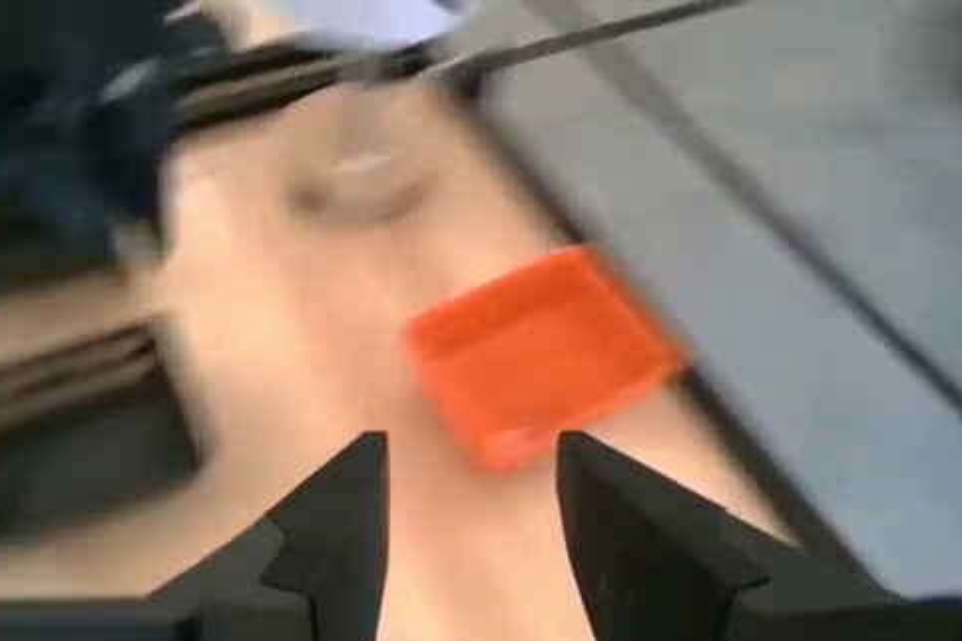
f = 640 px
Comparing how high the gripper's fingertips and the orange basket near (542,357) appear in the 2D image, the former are lower.
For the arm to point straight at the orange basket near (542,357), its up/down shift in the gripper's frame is 12 cm down.
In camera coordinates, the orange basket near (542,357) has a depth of 49 cm.
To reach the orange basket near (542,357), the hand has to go right.
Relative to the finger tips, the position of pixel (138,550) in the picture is lower.
